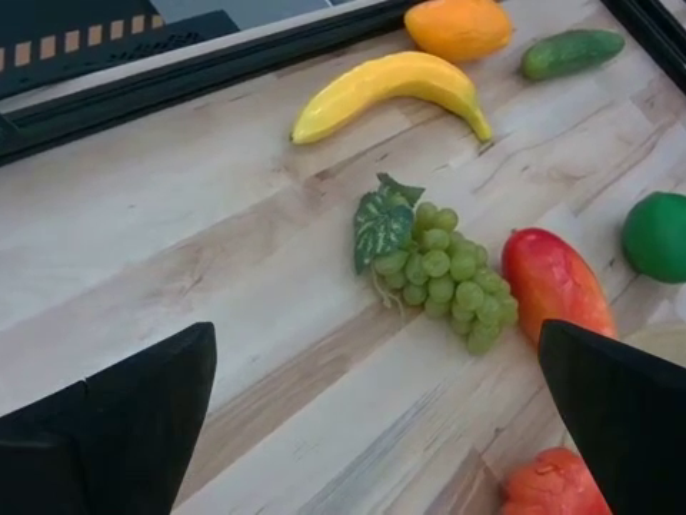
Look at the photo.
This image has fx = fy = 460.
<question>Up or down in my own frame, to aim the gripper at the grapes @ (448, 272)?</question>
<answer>It's down.</answer>
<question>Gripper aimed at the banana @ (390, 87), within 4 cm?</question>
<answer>no</answer>
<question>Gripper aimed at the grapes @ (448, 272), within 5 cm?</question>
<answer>no</answer>
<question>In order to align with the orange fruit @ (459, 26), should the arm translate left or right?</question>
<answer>Hmm, right.</answer>
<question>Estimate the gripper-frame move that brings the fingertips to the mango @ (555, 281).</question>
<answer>Shift 14.5 cm to the right, 6.9 cm down and 20.8 cm forward.</answer>
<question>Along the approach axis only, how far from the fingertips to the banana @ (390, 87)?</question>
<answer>Around 31.3 cm to go.</answer>
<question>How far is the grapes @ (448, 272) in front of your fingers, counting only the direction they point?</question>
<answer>That'd be 19.6 cm.</answer>
